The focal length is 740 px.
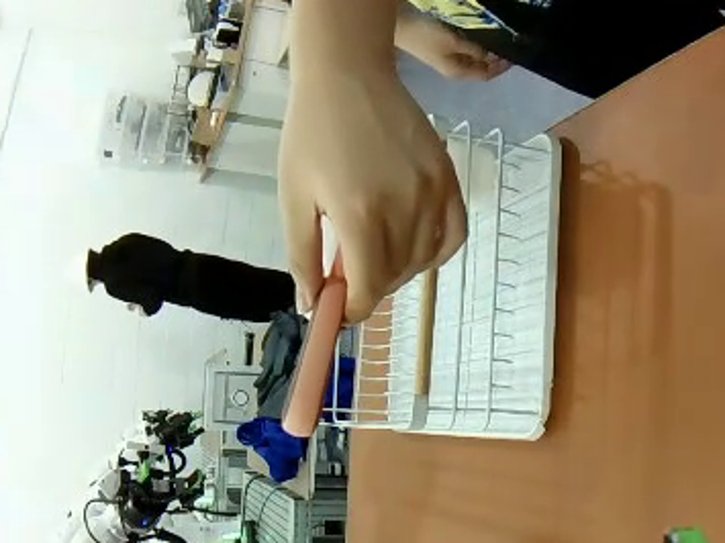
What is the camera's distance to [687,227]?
1.787ft

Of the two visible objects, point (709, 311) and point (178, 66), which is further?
point (178, 66)

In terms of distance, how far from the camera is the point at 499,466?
0.768 metres

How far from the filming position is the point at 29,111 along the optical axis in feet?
17.317

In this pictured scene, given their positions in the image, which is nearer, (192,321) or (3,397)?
(3,397)

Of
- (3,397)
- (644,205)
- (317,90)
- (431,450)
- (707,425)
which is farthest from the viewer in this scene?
(3,397)

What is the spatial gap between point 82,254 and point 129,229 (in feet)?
1.315

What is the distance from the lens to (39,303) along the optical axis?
5.149 meters

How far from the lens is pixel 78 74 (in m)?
5.425

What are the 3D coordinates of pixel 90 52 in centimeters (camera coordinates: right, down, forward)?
(-216.7, -176.4, 547.1)

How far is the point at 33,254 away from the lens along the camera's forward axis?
5.189 metres

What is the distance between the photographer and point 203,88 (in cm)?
495.5

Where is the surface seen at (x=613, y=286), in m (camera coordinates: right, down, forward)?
(0.219, 0.011, 0.626)

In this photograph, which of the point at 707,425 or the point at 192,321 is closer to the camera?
the point at 707,425

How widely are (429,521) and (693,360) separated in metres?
0.512

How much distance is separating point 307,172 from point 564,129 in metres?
0.423

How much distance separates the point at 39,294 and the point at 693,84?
5.319m

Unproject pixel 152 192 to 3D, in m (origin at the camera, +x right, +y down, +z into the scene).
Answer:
(-1.614, -0.624, 5.540)

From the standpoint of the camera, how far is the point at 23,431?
4.956 m

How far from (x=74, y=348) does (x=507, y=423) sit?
16.467 feet

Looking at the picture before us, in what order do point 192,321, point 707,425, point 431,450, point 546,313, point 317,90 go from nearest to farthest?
point 317,90 < point 707,425 < point 546,313 < point 431,450 < point 192,321

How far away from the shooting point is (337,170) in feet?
1.333

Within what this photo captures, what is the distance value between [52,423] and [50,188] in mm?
1724
